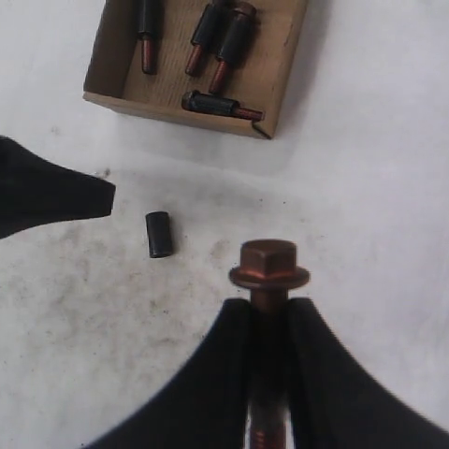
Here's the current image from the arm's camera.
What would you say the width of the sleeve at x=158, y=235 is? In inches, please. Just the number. 0.7
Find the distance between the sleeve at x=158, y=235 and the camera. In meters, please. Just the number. 0.353
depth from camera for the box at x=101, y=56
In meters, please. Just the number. 0.379
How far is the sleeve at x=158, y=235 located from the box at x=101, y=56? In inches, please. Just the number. 6.2
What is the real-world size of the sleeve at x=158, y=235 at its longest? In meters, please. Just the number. 0.037
